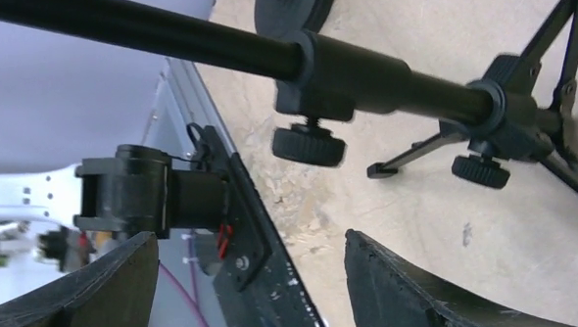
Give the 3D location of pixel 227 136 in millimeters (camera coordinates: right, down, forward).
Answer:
(-72, -31, 491)

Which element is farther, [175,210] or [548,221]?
[175,210]

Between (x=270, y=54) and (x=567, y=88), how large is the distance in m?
0.15

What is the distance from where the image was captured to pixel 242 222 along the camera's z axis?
0.42 meters

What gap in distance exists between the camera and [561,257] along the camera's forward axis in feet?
0.68

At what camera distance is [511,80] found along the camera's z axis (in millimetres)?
166

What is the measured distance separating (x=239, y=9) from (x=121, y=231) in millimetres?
283

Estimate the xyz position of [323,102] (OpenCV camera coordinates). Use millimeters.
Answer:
(9, -17, 122)

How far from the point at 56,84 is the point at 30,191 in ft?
0.95

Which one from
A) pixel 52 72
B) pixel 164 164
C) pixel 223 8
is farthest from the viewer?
pixel 52 72

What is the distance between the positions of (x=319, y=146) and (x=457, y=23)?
183 millimetres

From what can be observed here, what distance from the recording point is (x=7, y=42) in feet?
1.80

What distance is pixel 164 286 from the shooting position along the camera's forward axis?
60.2 cm

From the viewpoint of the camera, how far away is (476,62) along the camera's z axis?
0.25m

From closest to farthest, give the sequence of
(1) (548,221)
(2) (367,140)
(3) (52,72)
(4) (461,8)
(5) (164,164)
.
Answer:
1. (1) (548,221)
2. (4) (461,8)
3. (2) (367,140)
4. (5) (164,164)
5. (3) (52,72)

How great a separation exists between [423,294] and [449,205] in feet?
0.58

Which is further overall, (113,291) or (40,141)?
(40,141)

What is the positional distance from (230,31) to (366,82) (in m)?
0.04

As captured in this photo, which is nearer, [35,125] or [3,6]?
[3,6]

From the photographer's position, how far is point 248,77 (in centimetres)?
46.1

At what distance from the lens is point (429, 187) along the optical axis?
0.879 feet

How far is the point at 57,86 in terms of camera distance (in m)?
0.62

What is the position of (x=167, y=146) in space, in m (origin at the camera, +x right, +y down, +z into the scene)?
(-0.188, -0.026, 0.641)
